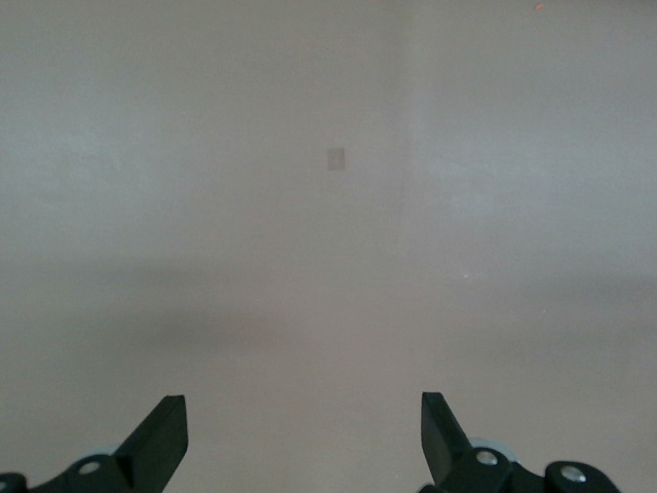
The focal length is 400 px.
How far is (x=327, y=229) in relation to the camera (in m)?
0.554

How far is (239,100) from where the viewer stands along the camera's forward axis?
0.533 m

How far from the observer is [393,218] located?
1.821 feet

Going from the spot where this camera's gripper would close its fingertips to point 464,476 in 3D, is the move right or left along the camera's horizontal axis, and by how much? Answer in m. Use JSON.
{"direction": "right", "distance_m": 0.044}

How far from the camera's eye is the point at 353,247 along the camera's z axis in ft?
1.830

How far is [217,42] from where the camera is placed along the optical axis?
20.66 inches

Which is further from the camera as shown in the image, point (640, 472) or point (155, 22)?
point (640, 472)

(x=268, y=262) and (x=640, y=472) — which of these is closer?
(x=268, y=262)

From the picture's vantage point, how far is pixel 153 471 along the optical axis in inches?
4.85

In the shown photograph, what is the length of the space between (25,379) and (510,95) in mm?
791

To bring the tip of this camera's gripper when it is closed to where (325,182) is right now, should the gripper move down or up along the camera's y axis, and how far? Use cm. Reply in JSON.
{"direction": "up", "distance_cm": 15.6}

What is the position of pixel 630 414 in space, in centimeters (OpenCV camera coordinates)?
(45.0, 24.6, 59.4)

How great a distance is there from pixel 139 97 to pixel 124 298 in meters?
0.276

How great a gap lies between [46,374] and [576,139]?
0.820m

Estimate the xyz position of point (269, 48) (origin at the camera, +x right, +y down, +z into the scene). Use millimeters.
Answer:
(-83, -269, 527)

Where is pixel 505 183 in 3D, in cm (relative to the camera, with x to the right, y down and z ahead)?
(24.3, -9.5, 55.4)

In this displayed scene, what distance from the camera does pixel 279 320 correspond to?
1.857ft

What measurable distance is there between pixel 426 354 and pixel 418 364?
0.018 metres

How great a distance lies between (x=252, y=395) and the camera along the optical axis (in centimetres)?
57.6

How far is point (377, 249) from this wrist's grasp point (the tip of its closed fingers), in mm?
407

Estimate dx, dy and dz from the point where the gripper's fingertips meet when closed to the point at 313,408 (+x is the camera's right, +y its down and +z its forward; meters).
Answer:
(-0.016, 0.168, 0.417)

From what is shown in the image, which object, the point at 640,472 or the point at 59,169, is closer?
the point at 59,169

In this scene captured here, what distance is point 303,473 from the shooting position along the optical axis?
0.591m

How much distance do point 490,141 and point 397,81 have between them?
151mm

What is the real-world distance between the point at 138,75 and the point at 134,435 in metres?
0.539
